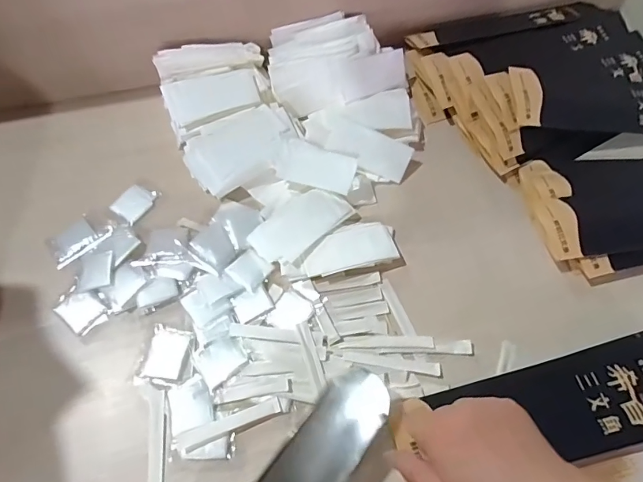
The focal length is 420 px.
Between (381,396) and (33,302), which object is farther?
(33,302)

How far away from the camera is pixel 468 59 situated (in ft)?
1.669

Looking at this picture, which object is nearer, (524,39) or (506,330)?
(506,330)

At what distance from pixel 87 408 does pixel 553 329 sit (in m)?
0.448

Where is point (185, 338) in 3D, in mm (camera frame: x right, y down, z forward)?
(-134, 96, 415)

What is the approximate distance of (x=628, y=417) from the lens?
0.357 meters

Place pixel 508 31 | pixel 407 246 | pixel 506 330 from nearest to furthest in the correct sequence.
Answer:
1. pixel 506 330
2. pixel 407 246
3. pixel 508 31

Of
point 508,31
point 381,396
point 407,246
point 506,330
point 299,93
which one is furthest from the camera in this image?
point 508,31

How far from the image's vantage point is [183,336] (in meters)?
0.416

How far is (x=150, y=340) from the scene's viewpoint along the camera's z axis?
415 mm

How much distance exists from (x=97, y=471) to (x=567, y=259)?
0.486 m

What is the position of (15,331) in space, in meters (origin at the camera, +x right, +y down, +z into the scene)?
(-0.303, 0.090, 0.418)

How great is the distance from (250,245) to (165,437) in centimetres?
19.6

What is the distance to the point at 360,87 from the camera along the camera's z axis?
1.713 feet

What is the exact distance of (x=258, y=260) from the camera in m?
0.445

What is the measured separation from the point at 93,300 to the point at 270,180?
22.3 cm

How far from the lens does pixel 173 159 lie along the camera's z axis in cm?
51.5

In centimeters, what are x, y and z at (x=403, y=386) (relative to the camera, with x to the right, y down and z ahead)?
(7.6, 13.5, 39.2)

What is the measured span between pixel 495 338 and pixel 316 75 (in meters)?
0.347

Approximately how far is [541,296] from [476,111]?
0.740 feet

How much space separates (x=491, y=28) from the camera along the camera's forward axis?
1.914 ft

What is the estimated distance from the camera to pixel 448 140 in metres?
0.522
